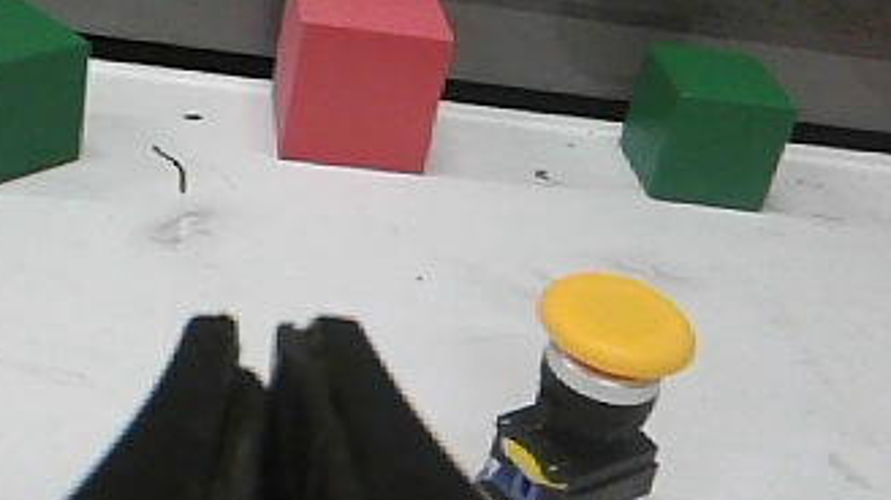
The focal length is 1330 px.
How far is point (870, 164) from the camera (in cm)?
61.0
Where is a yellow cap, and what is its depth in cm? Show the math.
Position in the image: (620, 327)
Opposite edges: (542, 307), (695, 345)
Span in the image = sqrt((695 - 542)**2 + (345 - 307)**2) = 158 px
True span ~ 3.7 cm
Distance from the camera = focal length * true span / span in the image = 1330 * 3.7 / 158 = 31.1 cm
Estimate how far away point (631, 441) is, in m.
0.342
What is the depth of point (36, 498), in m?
0.344
